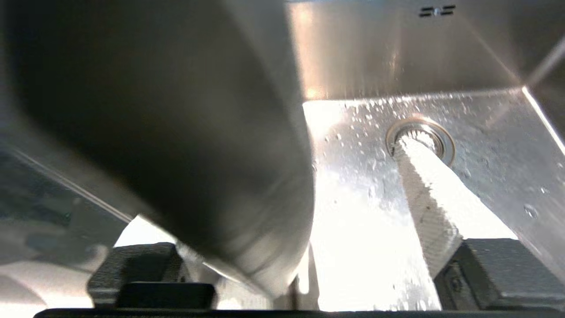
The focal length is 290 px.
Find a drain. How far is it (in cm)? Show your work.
Location: (418, 128)
Endpoints: (386, 133), (454, 144)
Span in the image = sqrt((454 - 386)^2 + (144 - 133)^2) = 69 px
True span ≈ 11.7 cm
Distance = focal length * true span / span in the image = 290 * 11.7 / 69 = 49.2 cm
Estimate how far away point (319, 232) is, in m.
0.44
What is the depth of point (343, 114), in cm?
52.6
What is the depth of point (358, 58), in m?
0.45
